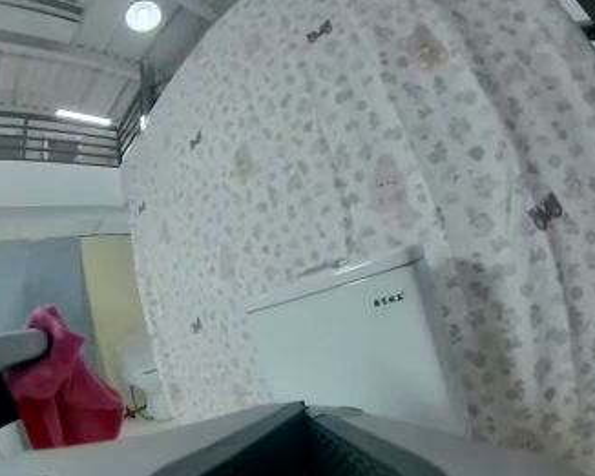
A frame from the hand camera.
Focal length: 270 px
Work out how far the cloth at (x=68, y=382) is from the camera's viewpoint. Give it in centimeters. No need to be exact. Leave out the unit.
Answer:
19
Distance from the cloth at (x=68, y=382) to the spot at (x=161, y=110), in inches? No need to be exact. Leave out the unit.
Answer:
55
